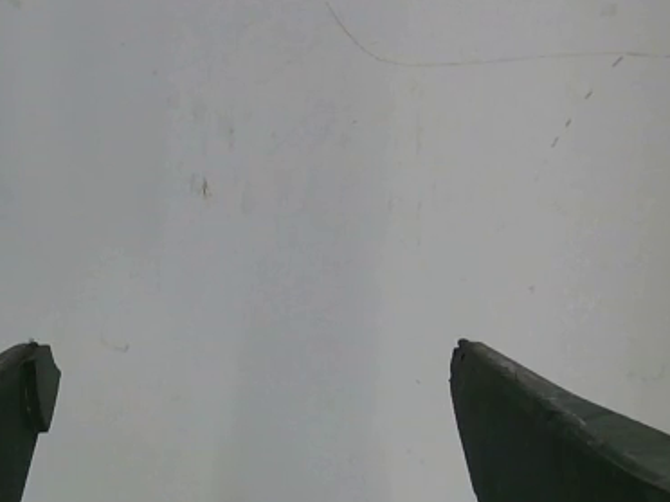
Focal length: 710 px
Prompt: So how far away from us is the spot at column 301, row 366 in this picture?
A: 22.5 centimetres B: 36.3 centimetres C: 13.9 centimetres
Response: B

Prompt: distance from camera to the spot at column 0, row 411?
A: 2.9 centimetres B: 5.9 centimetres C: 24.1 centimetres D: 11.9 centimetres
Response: D

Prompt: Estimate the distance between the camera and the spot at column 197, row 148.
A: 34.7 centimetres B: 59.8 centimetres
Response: A

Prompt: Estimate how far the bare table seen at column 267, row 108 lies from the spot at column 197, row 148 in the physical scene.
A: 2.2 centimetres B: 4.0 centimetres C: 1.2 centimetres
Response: B

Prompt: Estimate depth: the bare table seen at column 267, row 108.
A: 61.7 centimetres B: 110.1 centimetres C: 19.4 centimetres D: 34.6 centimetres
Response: D

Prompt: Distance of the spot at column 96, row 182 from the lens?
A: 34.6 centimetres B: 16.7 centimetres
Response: A

